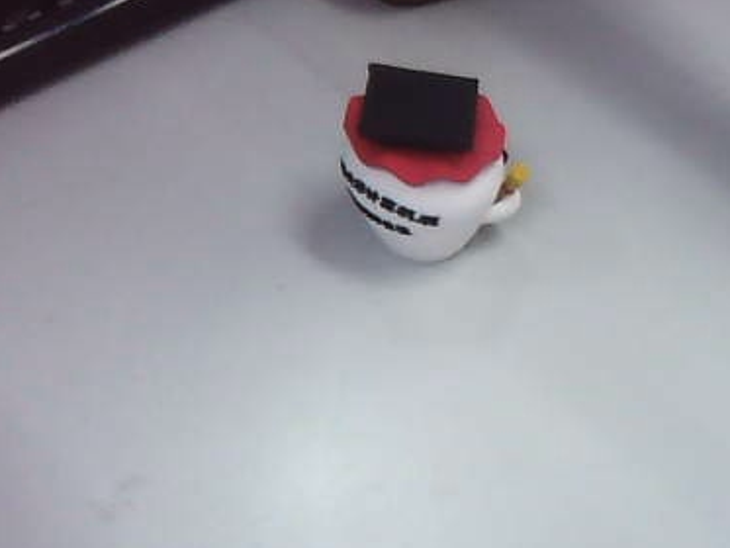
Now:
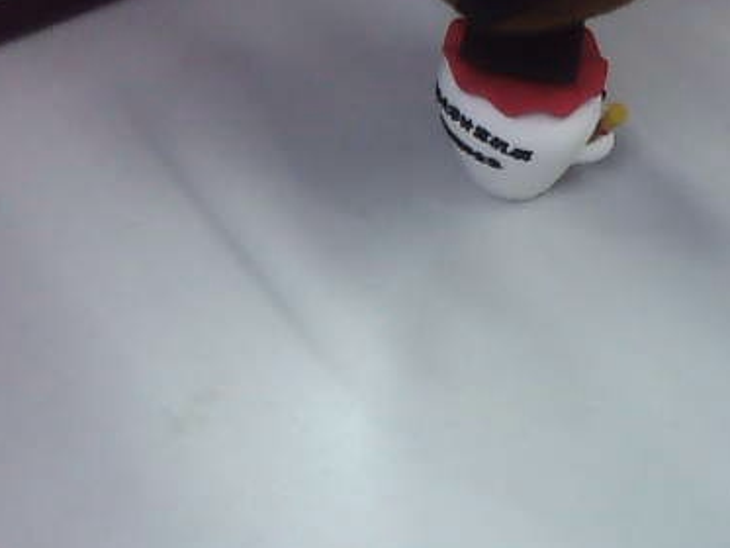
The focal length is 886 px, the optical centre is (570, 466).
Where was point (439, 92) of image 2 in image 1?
[344, 168]
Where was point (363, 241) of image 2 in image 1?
[280, 315]
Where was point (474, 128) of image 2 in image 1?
[380, 199]
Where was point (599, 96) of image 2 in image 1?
[501, 159]
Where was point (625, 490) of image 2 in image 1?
[554, 539]
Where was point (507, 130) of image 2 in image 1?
[412, 198]
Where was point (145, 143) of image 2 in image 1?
[56, 236]
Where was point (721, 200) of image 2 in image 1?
[631, 246]
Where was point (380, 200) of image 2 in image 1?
[295, 273]
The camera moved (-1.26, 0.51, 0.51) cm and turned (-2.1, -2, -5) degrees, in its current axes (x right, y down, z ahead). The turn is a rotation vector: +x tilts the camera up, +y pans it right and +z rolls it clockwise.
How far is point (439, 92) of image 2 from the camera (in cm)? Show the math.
In image 1: (344, 168)
Lens distortion: small
With the camera's turn undone = (344, 168) rotated by (2.1, 2, 5) degrees = (402, 116)
Disparity in x = 402 - 439 = -37 px
Pixels from centre = 402 - 570 = -168 px
Depth = (focal length * move right - pixels from centre * move ahead) / disparity = (886 * (-1.26) - (-168) * 0.51) / (-37) = (-1116.36 - (-85.68)) / (-37) = -1030.68 / (-37) = 27.9 cm
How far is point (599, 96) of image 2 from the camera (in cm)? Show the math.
In image 1: (501, 159)
Lens distortion: small
With the camera's turn undone = (501, 159) rotated by (2.1, 2, 5) degrees = (560, 119)
Disparity in x = 560 - 599 = -39 px
Pixels from centre = 560 - 570 = -10 px
Depth = (focal length * move right - pixels from centre * move ahead) / disparity = (886 * (-1.26) - (-10) * 0.51) / (-39) = (-1116.36 - (-5.1)) / (-39) = -1111.26 / (-39) = 28.5 cm
